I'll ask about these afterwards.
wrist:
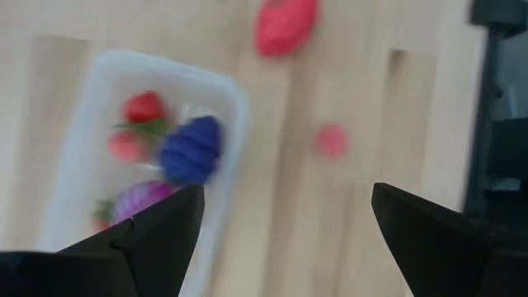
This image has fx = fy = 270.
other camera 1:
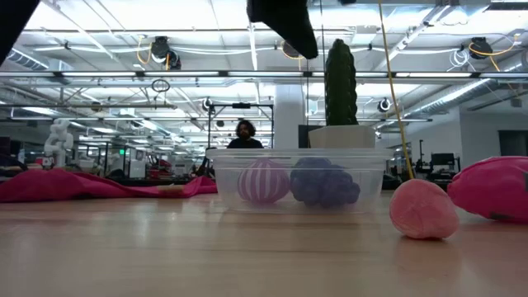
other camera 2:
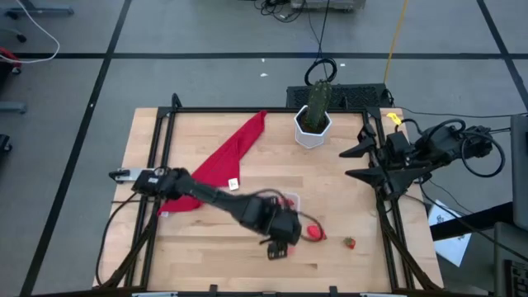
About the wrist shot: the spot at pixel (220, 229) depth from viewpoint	0.246 m
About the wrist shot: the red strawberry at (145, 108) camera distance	0.219 m
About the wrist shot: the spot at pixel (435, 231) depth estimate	0.073 m
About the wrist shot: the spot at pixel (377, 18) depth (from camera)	0.254 m
